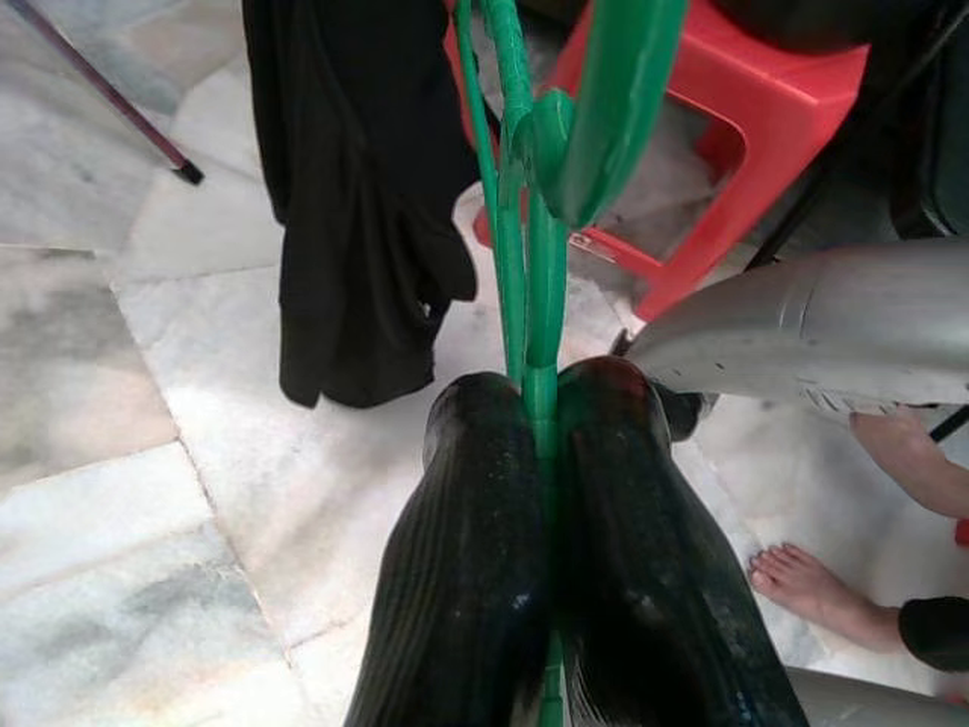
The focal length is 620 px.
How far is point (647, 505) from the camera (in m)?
0.064
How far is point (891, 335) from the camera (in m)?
0.346
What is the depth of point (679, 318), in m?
0.486
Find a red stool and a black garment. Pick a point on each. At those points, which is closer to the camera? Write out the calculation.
Red stool: at (778, 105), depth ≈ 59.7 cm
Black garment: at (933, 624), depth ≈ 75.4 cm
Compare the depths: 59.7 < 75.4
Answer: red stool
